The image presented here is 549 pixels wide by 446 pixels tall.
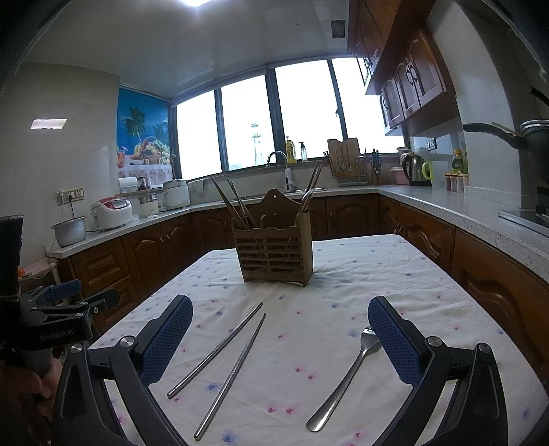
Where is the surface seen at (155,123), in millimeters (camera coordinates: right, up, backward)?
(-1446, 1310, -1915)

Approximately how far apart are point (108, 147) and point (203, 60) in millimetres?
1257

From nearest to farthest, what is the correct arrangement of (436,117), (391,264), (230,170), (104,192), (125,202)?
(391,264) < (436,117) < (125,202) < (104,192) < (230,170)

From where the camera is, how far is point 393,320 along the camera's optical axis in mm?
79

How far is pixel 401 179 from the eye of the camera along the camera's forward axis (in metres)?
1.449

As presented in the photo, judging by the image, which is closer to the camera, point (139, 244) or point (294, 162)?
point (139, 244)

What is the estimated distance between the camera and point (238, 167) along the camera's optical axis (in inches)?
86.78

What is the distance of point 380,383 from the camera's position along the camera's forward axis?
0.517 feet

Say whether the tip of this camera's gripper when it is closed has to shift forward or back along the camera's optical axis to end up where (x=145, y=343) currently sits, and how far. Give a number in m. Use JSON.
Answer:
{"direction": "back", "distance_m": 0.068}

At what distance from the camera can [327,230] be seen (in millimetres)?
1405

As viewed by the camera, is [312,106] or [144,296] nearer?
[144,296]

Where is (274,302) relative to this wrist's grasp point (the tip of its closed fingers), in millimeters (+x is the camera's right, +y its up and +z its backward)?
(-8, -79, -225)

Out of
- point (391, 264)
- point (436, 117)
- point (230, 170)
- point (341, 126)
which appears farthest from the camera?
point (230, 170)

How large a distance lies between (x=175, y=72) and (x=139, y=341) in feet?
8.337

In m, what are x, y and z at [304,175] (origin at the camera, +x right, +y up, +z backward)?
(0.234, 0.551, -1.873)

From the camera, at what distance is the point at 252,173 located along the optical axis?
200.8cm

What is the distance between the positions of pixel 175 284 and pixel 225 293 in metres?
0.163

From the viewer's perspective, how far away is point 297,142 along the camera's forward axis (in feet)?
6.488

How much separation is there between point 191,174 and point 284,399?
259.5 centimetres

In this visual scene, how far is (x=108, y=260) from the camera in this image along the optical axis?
34.35 inches

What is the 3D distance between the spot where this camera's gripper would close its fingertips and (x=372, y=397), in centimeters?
15.0

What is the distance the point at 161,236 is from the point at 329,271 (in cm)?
126.8

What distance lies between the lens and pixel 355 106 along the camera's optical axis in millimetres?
1745

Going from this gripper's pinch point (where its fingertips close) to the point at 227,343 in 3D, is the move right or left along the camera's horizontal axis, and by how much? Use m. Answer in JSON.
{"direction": "left", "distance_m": 0.071}

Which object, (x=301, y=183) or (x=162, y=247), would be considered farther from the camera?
(x=301, y=183)

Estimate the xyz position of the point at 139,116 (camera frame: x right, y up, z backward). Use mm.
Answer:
(-1514, 1292, -1652)

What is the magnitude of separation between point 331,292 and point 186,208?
5.086ft
